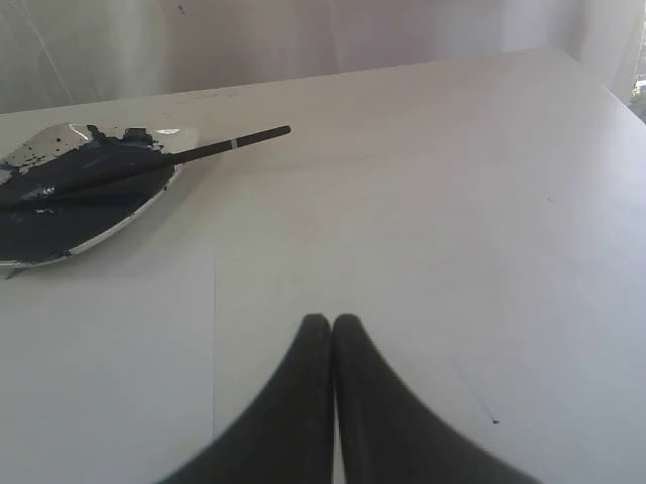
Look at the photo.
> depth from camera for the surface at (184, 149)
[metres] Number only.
0.556
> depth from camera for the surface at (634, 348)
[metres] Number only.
0.293
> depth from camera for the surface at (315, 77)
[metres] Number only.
0.746
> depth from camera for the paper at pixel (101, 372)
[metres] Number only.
0.322
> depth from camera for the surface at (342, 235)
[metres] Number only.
0.413
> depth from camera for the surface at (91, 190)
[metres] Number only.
0.506
